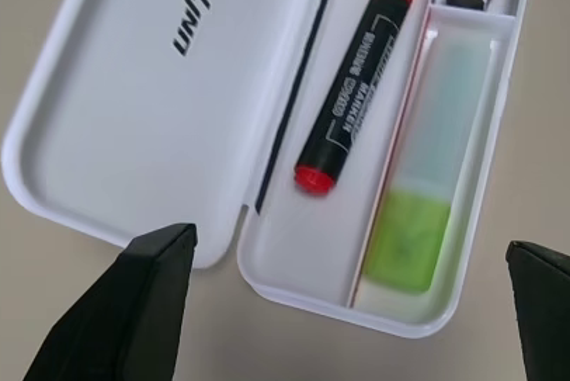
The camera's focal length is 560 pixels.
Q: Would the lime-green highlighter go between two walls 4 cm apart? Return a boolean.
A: True
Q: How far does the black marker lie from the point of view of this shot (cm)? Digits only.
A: 21.8
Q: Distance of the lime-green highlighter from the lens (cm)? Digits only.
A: 20.9
